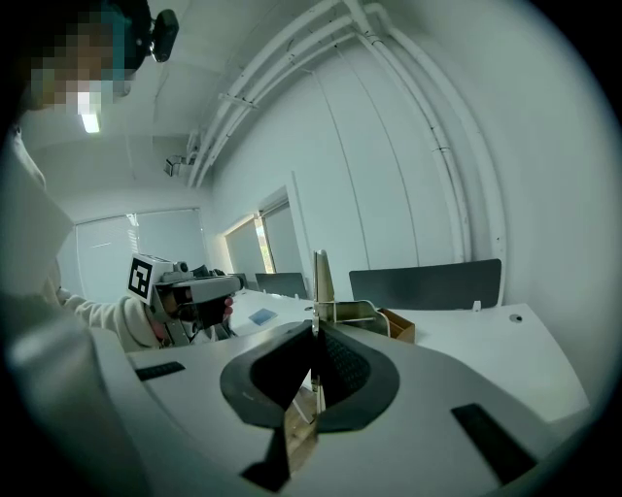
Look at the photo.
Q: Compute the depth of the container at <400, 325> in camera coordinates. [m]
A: 0.48 meters
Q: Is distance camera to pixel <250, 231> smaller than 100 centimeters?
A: no
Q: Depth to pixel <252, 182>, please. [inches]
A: 60 inches
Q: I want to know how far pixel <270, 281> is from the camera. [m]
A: 1.46 meters
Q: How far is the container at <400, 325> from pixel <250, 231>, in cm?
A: 201 centimeters
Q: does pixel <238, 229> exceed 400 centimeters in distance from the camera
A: no
